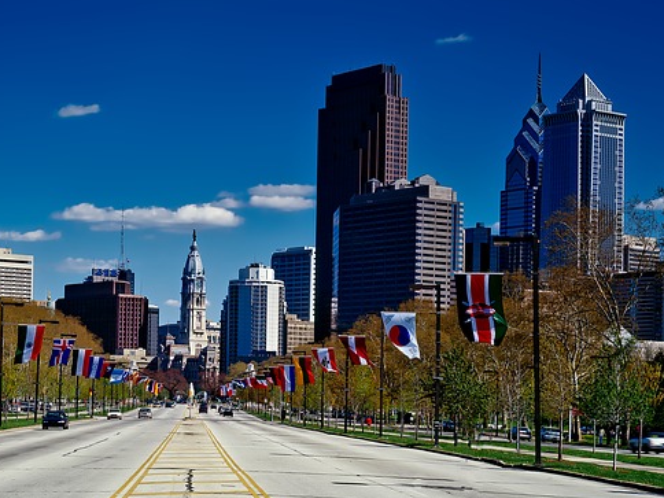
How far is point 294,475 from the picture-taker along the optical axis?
113ft

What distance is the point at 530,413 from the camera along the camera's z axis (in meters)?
75.0

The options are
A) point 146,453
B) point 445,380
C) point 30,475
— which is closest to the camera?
point 30,475

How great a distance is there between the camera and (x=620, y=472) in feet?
136

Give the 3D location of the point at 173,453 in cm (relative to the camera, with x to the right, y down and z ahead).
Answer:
(-680, 877, 4746)

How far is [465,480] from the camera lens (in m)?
35.3

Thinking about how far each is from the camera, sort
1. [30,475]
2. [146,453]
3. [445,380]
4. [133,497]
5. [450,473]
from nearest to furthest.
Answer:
[133,497] < [30,475] < [450,473] < [146,453] < [445,380]

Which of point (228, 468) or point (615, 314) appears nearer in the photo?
point (228, 468)

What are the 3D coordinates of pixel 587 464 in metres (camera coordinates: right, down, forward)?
(10.89, 9.18, 47.79)

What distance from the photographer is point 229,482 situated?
30438 mm

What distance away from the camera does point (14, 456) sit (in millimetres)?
43366

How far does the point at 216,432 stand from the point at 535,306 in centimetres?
3956

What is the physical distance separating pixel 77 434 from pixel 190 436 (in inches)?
344

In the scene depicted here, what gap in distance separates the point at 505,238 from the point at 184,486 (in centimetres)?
2035

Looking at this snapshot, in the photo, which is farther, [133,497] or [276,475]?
[276,475]

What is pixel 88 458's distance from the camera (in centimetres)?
4233

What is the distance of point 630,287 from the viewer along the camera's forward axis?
3152 inches

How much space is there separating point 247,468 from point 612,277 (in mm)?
40689

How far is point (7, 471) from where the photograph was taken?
112 feet

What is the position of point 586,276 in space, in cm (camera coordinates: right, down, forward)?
(1781, 192, 7861)

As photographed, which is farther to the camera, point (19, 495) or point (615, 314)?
point (615, 314)

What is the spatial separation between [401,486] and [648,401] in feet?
73.1

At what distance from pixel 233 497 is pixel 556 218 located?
181 feet
